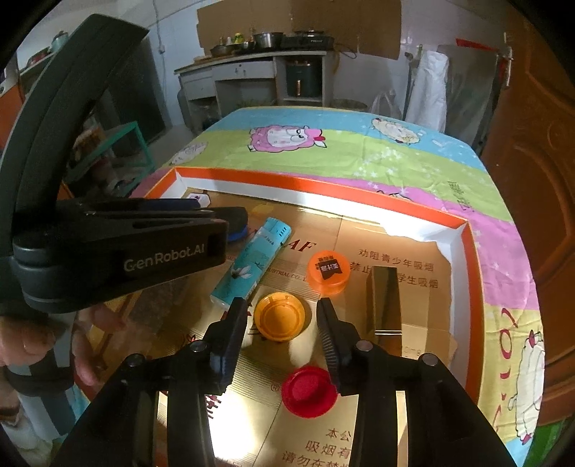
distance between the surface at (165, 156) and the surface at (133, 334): 210.1 cm
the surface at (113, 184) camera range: 138.0 cm
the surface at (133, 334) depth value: 12.2 cm
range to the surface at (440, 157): 26.6 cm
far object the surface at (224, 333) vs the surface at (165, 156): The surface at (165, 156)
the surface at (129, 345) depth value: 13.0 cm
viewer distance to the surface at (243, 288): 14.1 cm
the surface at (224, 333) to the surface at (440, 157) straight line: 37.0 cm
